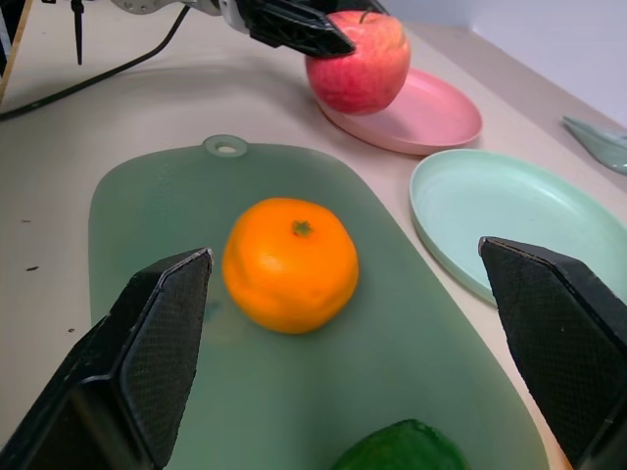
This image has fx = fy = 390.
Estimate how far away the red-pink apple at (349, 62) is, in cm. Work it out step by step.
Real span: about 7.9 cm
Opposite edges: (306, 62), (409, 62)
Span in the image = 409 - 306 = 103 px
Distance from the camera = focal length * real span / span in the image = 390 * 7.9 / 103 = 29.9 cm
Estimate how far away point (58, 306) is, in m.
0.21
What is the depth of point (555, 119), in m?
0.53
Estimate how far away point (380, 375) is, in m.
0.21
